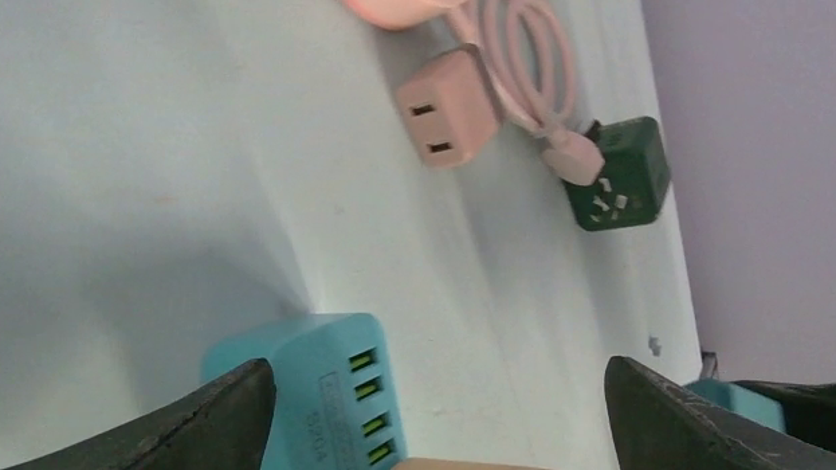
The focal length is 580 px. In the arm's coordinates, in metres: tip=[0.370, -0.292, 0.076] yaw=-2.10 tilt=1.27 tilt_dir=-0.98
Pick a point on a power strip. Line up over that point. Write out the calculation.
Power strip: pixel (336, 446)
Spot straight below the gripper: (335, 370)
Error right in the image ≈ 0.000 m
Error up in the image ≈ -0.022 m
Image right, in the arm's axes = (cos(yaw), sin(yaw)) = (cos(-2.10), sin(-2.10)) = (-0.505, -0.863)
Image up, in the arm's axes = (-sin(yaw), cos(yaw)) = (0.863, -0.505)
Move = error right × image right + error up × image up = 0.000 × (-0.505, -0.863) + (-0.022) × (0.863, -0.505) = (-0.019, 0.011) m
New position = tip + move = (0.370, -0.292) + (-0.019, 0.011) = (0.351, -0.281) m
Length of the move = √((-0.019)² + 0.011²) = 0.022 m
Lined up before moving (within 0.02 m)? 0.022 ≥ 0.02, so no
